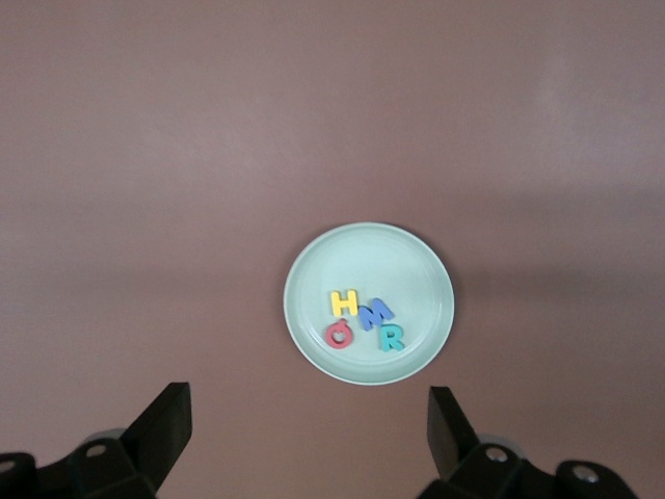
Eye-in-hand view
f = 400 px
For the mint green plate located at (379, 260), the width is 19.9 centimetres.
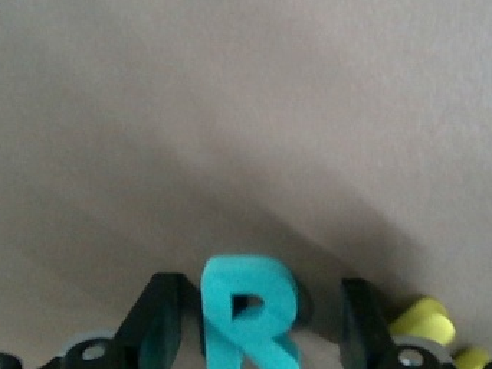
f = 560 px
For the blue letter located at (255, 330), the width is 2.4 centimetres.
